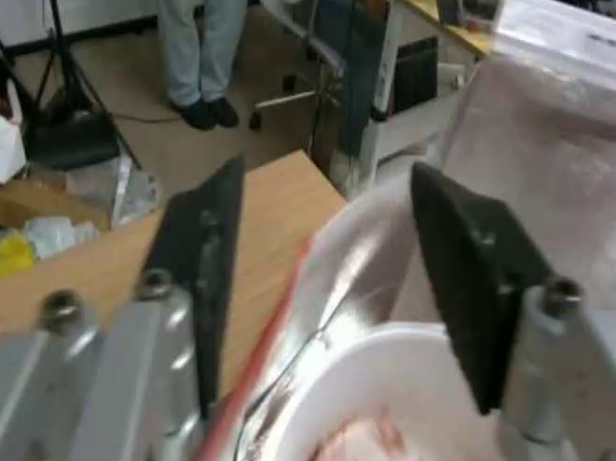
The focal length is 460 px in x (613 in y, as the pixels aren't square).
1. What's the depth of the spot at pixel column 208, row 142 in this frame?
2109mm
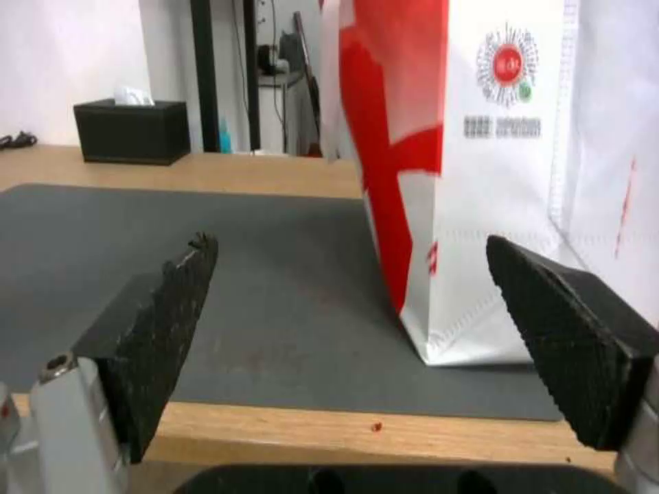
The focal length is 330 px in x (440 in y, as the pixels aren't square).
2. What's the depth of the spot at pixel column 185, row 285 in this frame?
100mm
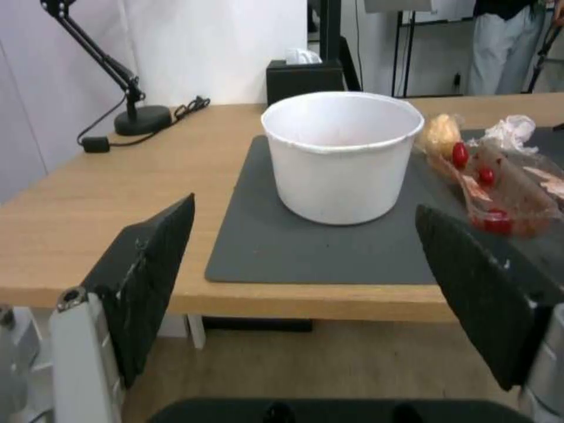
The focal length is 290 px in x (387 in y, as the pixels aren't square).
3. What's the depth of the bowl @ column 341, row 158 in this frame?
329mm
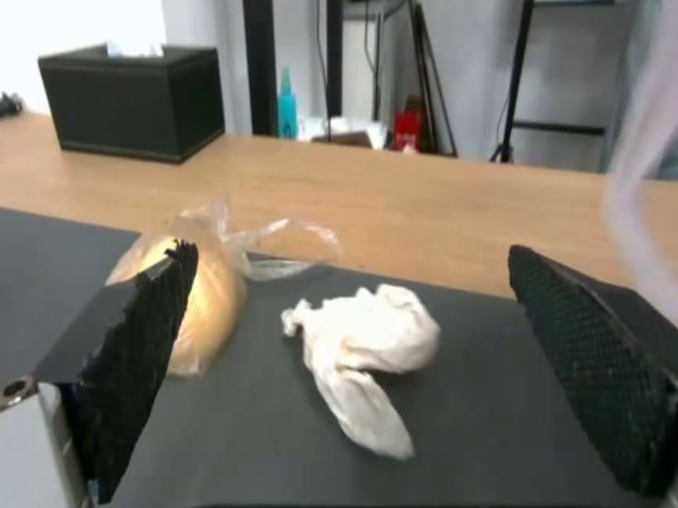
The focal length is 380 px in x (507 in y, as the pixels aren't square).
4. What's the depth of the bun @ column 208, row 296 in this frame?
233mm
